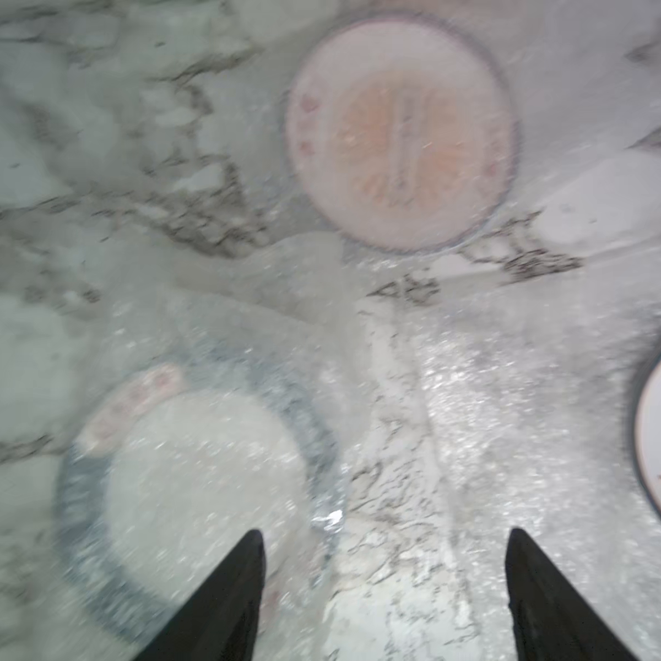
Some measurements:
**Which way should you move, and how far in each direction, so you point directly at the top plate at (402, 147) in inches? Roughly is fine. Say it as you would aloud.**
right one inch / up three inches

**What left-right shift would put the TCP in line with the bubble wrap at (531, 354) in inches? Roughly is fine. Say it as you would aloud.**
right five inches

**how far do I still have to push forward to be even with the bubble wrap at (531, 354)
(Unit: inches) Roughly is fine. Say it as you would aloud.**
seven inches

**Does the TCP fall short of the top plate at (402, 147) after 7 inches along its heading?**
yep

